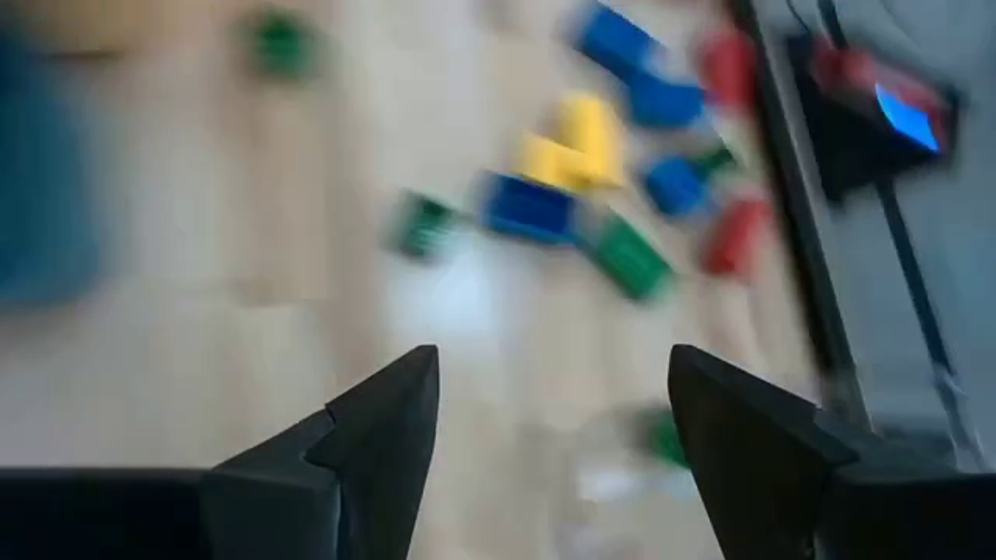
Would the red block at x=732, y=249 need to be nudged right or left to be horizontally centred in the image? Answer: left
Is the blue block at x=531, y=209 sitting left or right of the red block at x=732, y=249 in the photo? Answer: left
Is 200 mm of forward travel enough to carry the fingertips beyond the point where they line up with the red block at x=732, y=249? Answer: no
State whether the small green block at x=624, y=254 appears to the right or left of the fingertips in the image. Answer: right
